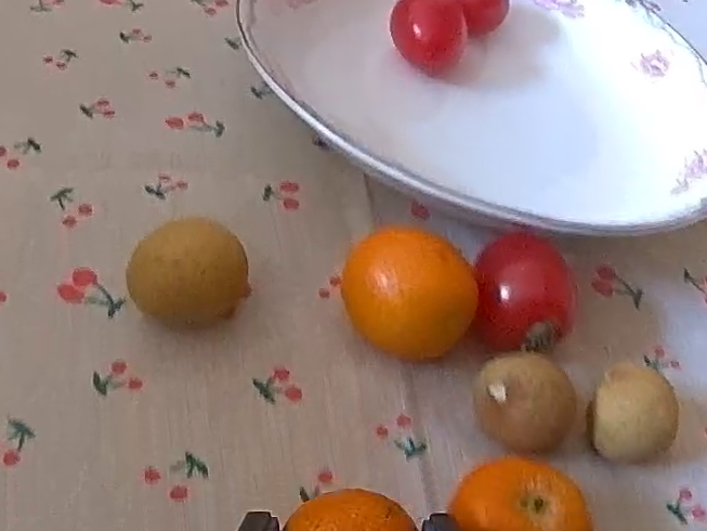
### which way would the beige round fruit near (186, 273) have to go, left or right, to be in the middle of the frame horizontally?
Right

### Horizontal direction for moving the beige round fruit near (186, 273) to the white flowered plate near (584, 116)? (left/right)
Right

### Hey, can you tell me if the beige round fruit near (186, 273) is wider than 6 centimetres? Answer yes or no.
No

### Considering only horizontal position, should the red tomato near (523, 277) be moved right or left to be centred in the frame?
Left

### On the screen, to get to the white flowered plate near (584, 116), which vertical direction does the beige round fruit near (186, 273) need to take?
Up

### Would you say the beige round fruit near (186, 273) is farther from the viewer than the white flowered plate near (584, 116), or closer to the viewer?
Closer

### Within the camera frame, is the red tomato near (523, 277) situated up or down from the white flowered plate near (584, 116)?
Down

